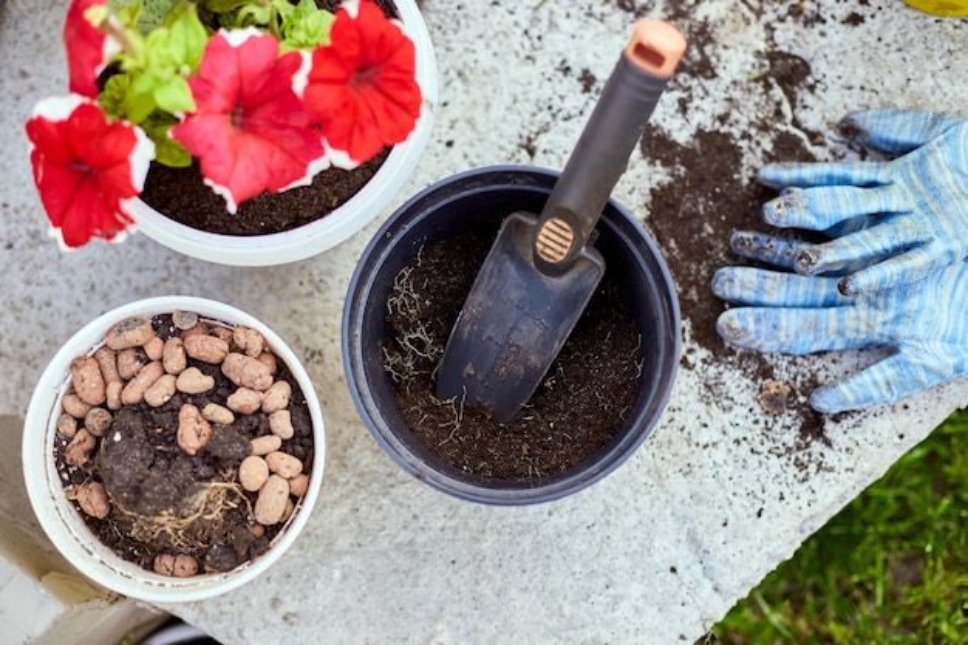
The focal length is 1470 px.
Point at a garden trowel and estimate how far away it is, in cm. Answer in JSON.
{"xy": [554, 246], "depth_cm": 78.7}
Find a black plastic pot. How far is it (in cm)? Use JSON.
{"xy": [489, 214], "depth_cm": 87.6}
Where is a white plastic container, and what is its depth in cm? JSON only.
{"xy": [71, 518], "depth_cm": 87.1}
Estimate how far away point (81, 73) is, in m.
0.691
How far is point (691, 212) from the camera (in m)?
0.992
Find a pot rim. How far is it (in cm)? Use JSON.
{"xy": [382, 423], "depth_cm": 83.6}
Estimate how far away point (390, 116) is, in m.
0.745
